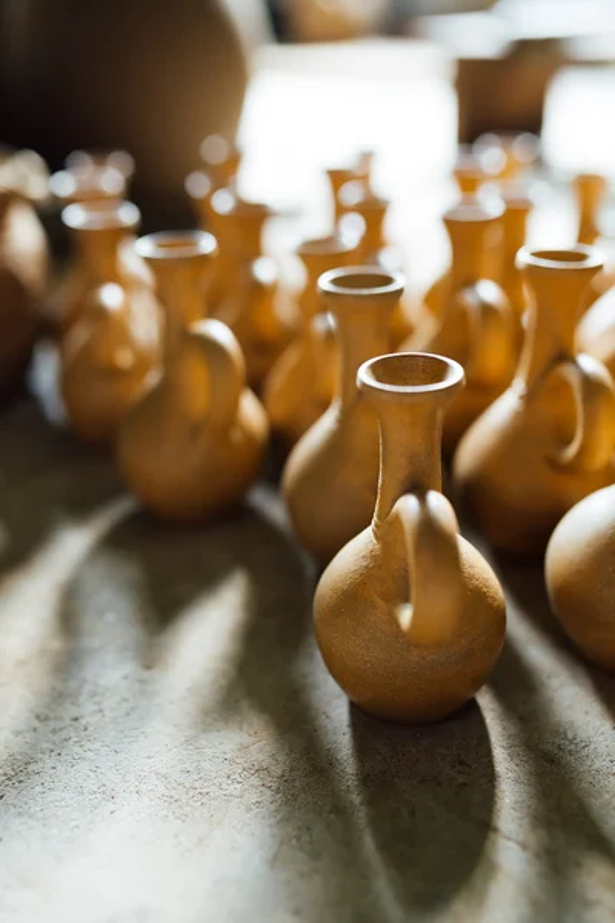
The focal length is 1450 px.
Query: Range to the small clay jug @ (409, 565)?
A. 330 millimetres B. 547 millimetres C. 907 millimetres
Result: B
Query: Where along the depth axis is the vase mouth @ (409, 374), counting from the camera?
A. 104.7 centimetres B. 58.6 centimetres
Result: B
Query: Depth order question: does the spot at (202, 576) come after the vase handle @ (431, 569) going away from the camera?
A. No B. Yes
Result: B
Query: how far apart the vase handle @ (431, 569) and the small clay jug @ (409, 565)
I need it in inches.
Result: 0.4 inches
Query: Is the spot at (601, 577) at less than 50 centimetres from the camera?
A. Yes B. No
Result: B
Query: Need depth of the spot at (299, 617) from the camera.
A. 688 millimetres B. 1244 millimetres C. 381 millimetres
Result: A
